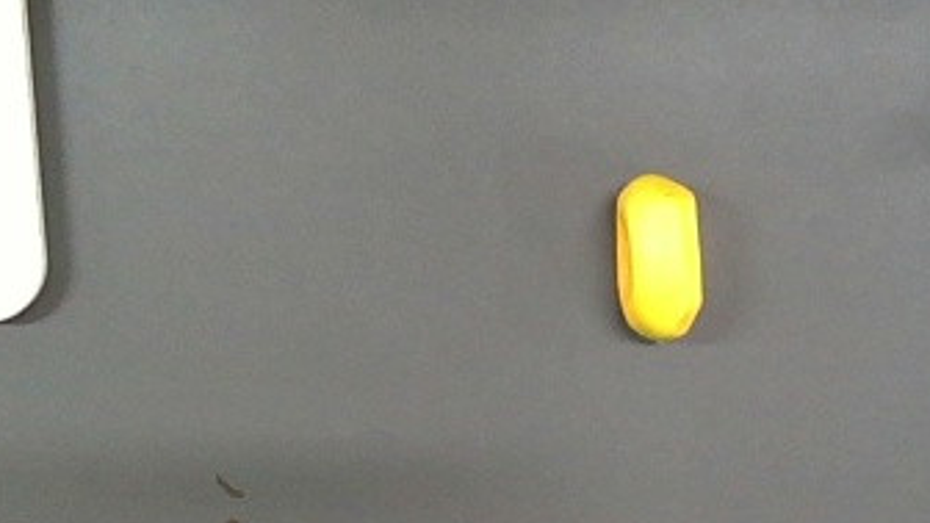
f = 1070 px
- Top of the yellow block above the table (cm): 5
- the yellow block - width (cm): 4
